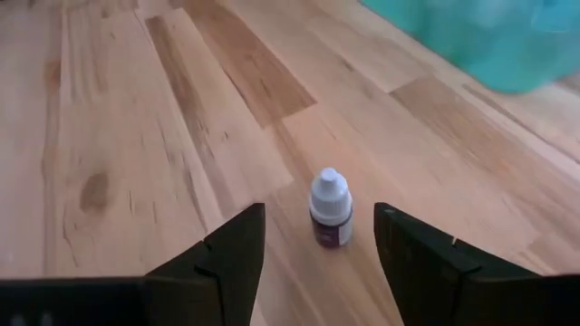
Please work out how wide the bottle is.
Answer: 0.017 metres
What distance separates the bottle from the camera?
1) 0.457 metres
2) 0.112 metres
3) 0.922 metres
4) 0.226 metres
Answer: 2
